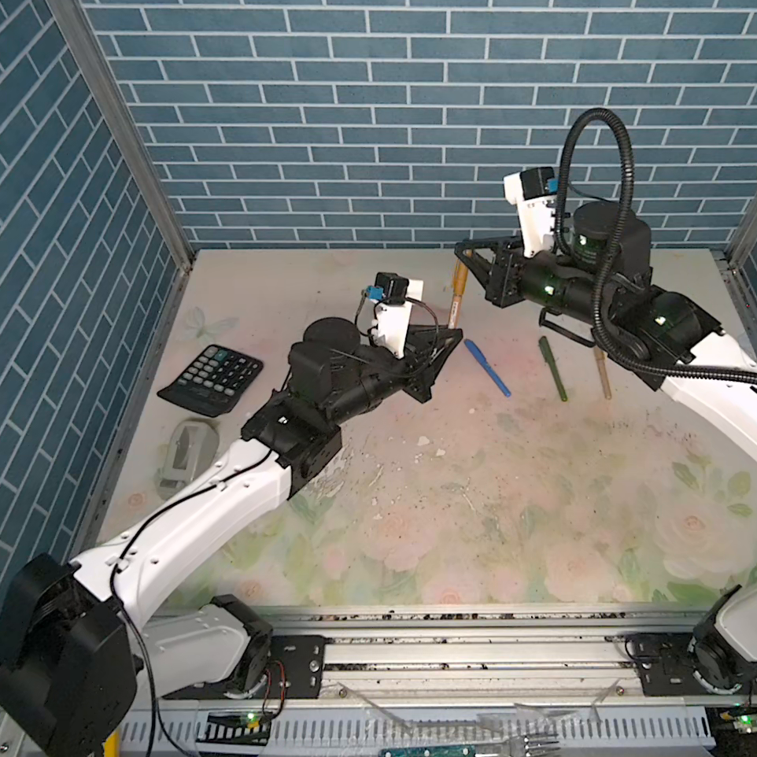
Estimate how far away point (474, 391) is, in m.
1.025
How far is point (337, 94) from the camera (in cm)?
99.1
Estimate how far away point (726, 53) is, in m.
0.937
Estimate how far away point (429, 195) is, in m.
1.151
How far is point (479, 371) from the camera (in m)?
1.061
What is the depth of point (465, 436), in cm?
97.0
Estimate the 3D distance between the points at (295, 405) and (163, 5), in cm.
67.3
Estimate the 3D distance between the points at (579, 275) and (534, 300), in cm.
7.6
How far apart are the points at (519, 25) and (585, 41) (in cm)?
11.3
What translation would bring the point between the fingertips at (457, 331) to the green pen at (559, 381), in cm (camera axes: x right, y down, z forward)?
19.2, 10.2, 30.1
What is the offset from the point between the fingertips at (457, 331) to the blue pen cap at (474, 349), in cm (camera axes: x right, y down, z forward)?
4.1, 4.9, 34.5
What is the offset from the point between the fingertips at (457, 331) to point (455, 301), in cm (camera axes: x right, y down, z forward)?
-0.4, -3.8, -2.4
